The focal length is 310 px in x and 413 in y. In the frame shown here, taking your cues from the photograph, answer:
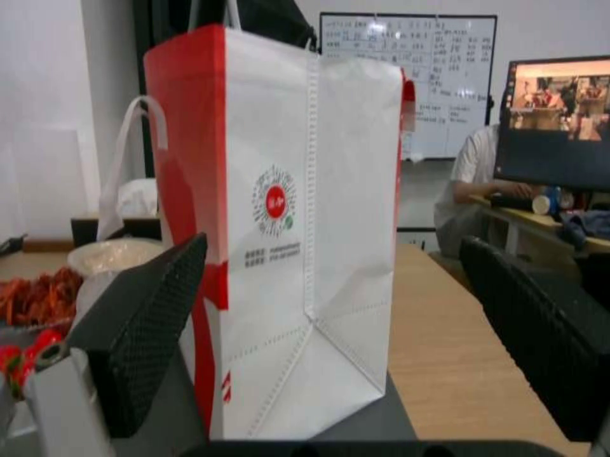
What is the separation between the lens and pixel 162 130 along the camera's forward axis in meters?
0.274

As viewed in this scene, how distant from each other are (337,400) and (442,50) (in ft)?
9.198

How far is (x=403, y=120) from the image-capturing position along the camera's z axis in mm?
305

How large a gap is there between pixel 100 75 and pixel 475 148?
5.630ft

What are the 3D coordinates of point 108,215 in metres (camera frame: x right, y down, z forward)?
(-0.170, -0.009, 0.263)

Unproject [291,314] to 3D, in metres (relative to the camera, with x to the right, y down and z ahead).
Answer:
(-0.014, 0.056, 0.274)

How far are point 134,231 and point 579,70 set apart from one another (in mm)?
1481

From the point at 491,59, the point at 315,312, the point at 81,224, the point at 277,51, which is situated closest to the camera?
the point at 277,51

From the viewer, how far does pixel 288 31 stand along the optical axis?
4.267 ft

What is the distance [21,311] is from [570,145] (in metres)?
1.569

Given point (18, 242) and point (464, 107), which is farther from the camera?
point (464, 107)

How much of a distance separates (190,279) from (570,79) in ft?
4.803

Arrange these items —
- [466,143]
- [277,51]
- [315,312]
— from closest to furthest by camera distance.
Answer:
[277,51] → [315,312] → [466,143]

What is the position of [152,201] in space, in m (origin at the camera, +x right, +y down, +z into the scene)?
(-0.379, -0.053, 0.755)

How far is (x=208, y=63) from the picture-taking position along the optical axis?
0.209 meters

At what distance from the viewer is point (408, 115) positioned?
1.055 ft

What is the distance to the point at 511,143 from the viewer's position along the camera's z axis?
1.216 meters

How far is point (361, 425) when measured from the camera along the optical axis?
321 millimetres

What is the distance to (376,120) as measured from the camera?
0.944ft

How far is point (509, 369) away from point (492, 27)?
9.554 feet

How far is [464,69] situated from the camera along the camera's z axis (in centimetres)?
261.3

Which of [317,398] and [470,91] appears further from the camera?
[470,91]

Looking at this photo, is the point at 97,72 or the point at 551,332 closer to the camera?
the point at 551,332
